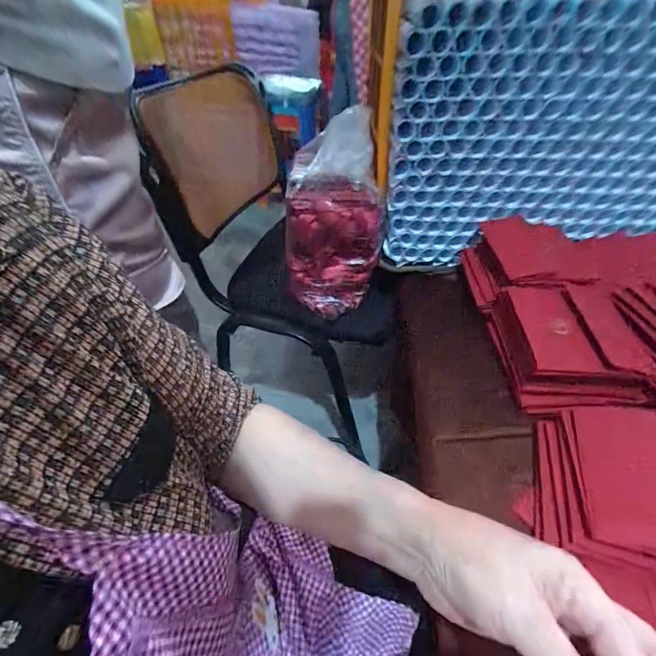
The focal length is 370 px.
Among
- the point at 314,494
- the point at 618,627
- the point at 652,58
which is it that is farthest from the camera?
the point at 652,58

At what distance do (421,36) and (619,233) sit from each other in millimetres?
460

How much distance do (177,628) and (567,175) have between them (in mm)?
692

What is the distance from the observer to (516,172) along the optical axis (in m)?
0.553

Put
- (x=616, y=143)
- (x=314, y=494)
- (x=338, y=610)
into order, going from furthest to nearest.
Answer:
(x=616, y=143), (x=338, y=610), (x=314, y=494)

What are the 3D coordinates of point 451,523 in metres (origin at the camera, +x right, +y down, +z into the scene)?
(0.076, 0.119, 0.224)

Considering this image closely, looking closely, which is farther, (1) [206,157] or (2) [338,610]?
(1) [206,157]

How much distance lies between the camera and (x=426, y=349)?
2.326 ft

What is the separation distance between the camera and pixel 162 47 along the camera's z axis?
77.64 inches

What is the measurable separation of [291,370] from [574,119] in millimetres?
617

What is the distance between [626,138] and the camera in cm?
52.3

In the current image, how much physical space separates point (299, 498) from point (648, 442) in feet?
1.158

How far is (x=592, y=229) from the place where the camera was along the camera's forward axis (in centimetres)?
61.3

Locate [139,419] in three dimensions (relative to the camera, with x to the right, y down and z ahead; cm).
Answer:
(-10.9, 5.3, 21.2)

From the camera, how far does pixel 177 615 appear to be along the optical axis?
0.737 feet

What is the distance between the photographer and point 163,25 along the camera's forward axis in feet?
6.464

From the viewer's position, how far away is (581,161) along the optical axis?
53.9cm

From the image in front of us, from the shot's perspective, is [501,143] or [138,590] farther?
[501,143]

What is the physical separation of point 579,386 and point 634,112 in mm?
390

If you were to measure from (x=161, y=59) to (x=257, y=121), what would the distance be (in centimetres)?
145.4

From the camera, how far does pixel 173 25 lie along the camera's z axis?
6.436ft

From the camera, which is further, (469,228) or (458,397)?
(458,397)

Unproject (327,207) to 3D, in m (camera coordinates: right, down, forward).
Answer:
(-0.001, -0.193, 0.592)
